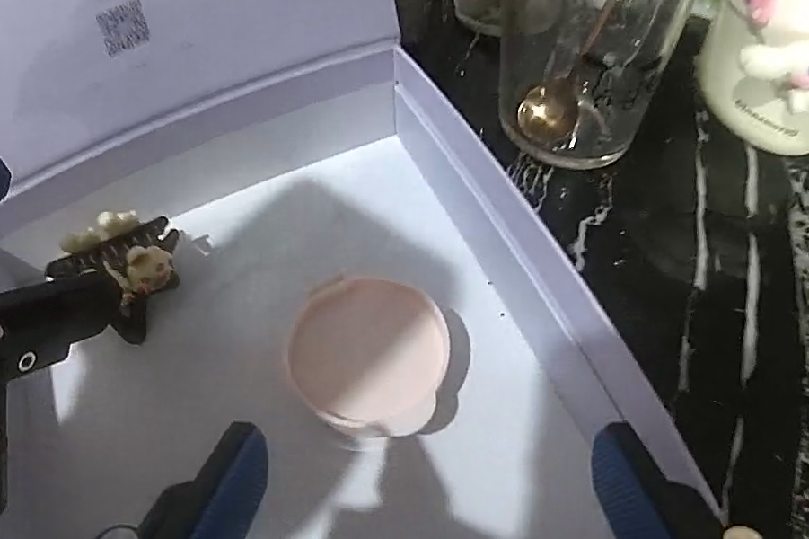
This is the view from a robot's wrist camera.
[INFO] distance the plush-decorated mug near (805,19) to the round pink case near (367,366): 10 inches
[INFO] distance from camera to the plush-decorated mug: 8 inches
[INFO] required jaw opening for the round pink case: 2 inches
